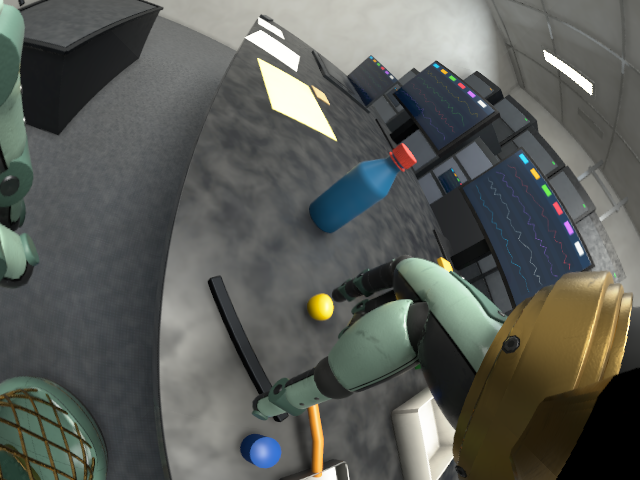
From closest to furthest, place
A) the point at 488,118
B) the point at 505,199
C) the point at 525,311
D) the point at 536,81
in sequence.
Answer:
1. the point at 525,311
2. the point at 505,199
3. the point at 488,118
4. the point at 536,81

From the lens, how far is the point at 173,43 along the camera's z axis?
58.68 inches

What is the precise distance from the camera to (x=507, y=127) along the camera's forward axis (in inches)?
85.80

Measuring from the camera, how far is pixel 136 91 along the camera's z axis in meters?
1.028

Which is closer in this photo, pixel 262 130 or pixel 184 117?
pixel 262 130

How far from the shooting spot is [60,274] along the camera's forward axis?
19.49 inches

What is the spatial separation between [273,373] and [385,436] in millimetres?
187

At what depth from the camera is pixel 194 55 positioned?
1.626 meters

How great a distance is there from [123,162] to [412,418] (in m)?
1.337

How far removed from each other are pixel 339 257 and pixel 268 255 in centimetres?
12.3

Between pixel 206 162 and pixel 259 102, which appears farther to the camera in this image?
pixel 259 102

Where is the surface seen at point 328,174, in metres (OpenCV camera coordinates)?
(0.016, -0.125, 0.457)

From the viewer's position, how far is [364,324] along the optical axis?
78mm

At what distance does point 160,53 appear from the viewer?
1.314 metres

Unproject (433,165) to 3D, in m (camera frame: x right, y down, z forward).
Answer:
(1.012, -0.664, 1.954)

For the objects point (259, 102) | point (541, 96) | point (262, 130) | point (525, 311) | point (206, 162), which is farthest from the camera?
point (541, 96)

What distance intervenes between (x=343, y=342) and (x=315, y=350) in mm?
182

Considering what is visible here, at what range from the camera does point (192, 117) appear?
4.233ft

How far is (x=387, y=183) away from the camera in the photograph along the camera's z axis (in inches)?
11.43

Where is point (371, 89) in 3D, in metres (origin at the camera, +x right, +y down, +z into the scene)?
(0.270, -0.789, 1.098)

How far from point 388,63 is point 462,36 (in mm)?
1260

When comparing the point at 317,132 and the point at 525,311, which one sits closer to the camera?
the point at 525,311

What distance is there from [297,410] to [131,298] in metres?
0.894
